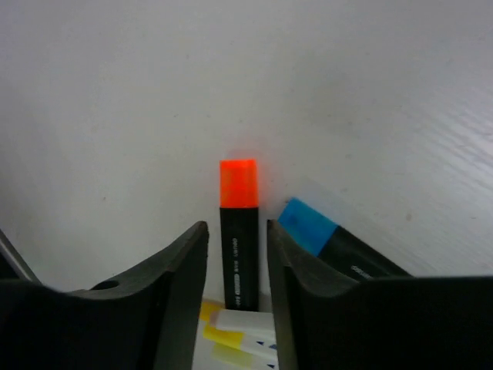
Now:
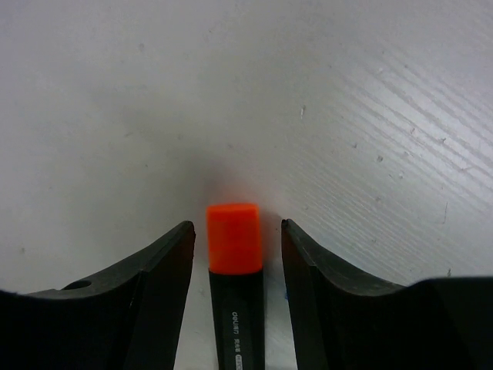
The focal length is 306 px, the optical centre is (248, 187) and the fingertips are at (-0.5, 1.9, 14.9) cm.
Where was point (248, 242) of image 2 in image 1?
[249, 185]
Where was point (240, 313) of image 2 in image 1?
[240, 239]
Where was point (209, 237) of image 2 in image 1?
[220, 181]
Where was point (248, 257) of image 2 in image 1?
[248, 196]
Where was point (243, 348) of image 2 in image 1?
[240, 268]
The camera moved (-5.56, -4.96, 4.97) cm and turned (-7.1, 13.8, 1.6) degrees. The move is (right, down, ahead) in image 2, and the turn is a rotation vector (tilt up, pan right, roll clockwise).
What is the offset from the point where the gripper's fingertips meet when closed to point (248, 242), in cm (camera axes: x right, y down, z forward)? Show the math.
Same point in image 1: (249, 185)
Lens distortion: small
Without the rotation = (249, 185) rotated by (7.1, -13.8, -1.6) degrees = (173, 147)
Disparity in y = 147 - 242 = -95 px
Pixels from centre = 147 - 187 = -40 px
Depth = (focal length * move down - pixels from centre * move ahead) / disparity = (306 * (-4.96) - (-40) * 4.97) / (-95) = (-1517.76 - (-198.8)) / (-95) = -1318.96 / (-95) = 13.9 cm
Right of the camera = (x - centre x) * depth / focal length = (248 - 248) * 13.9 / 306 = 0.0 cm
Down from the camera = (y - centre y) * depth / focal length = (242 - 187) * 13.9 / 306 = 2.5 cm
Offset = (right, down, depth) - fingertips = (0.0, 2.5, 13.9) - (-0.5, 1.9, 14.9) = (0.5, 0.6, -1.0) cm
Between the fingers? yes
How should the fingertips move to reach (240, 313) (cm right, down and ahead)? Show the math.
Same point in image 1: (240, 239)
Lens distortion: small
Without the rotation = (240, 239) rotated by (7.1, -13.8, -1.6) degrees = (166, 203)
Disparity in y = 203 - 313 = -110 px
Pixels from centre = 203 - 187 = 16 px
Depth = (focal length * move down - pixels from centre * move ahead) / disparity = (306 * (-4.96) - 16 * 4.97) / (-110) = (-1517.76 - 79.52) / (-110) = -1597.28 / (-110) = 14.5 cm
Right of the camera = (x - centre x) * depth / focal length = (240 - 248) * 14.5 / 306 = -0.4 cm
Down from the camera = (y - centre y) * depth / focal length = (313 - 187) * 14.5 / 306 = 6.0 cm
Offset = (right, down, depth) - fingertips = (-0.4, 6.0, 14.5) - (-0.5, 1.9, 14.9) = (0.1, 4.1, -0.4) cm
Between the fingers? no
